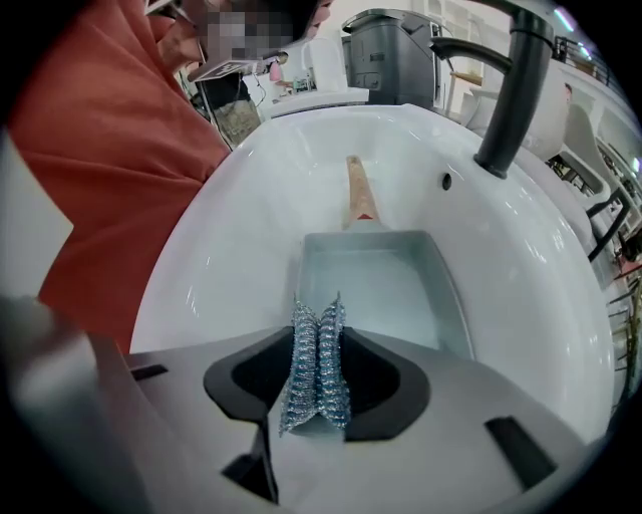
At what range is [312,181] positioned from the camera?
0.29m

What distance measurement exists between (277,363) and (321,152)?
368mm

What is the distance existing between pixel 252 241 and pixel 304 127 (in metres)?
0.29

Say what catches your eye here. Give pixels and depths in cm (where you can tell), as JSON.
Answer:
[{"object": "black faucet", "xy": [515, 90]}, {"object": "silvery-blue metal scrubber", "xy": [316, 367], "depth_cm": 7.9}, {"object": "pan", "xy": [380, 286], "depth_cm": 17.6}]

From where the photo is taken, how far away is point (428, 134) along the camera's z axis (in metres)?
0.16

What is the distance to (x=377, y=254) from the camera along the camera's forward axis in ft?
0.65

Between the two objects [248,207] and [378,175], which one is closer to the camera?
[248,207]

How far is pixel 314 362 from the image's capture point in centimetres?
8.1

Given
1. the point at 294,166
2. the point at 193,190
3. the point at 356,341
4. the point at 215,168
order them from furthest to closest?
the point at 294,166 > the point at 215,168 > the point at 193,190 > the point at 356,341

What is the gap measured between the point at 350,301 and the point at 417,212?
16.0 centimetres

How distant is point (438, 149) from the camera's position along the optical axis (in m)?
0.14

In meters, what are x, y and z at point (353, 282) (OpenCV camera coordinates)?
(0.039, 0.034, 0.183)

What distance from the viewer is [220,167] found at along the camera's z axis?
0.535 feet

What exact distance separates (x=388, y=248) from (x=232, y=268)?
0.620ft

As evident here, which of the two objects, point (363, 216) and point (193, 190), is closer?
point (193, 190)

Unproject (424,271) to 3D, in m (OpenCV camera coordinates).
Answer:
(0.133, 0.021, 0.173)

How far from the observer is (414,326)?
0.14 metres

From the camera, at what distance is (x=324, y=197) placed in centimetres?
26.7
